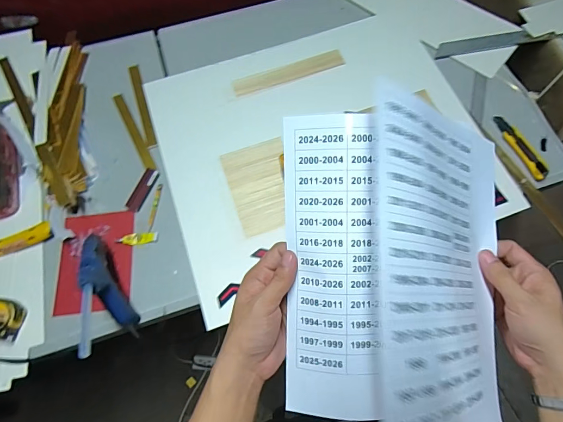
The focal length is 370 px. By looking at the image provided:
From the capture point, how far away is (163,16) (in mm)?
1432

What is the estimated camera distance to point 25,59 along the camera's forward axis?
0.93 m

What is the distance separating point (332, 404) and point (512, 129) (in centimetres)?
69.9

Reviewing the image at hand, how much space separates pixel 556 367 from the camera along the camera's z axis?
323mm

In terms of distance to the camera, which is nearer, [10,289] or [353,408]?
[353,408]

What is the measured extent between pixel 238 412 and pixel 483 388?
231 mm

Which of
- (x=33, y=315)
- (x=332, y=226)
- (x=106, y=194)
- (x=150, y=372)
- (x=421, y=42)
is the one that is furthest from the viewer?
(x=150, y=372)

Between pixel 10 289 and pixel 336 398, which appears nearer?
pixel 336 398

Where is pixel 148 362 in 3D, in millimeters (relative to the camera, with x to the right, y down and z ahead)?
(-462, 529, 1316)

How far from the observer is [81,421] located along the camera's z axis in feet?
4.07

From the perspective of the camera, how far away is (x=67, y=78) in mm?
898

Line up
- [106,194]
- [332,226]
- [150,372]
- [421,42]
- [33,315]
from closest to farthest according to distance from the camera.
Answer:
[332,226] → [33,315] → [106,194] → [421,42] → [150,372]

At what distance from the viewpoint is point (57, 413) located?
1255 millimetres

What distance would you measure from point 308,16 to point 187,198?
0.57 m

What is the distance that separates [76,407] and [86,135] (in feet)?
3.06

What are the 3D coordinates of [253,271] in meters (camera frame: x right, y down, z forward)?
(-0.028, 0.062, 0.380)

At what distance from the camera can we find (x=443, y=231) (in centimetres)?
31.9

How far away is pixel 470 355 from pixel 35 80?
1042 mm

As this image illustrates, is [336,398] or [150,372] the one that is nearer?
[336,398]

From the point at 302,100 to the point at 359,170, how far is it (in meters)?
0.55

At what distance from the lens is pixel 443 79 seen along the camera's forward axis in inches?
33.22

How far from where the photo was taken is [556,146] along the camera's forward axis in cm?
75.8

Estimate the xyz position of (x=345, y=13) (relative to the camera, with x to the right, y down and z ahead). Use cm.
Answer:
(16.8, -51.2, 94.9)
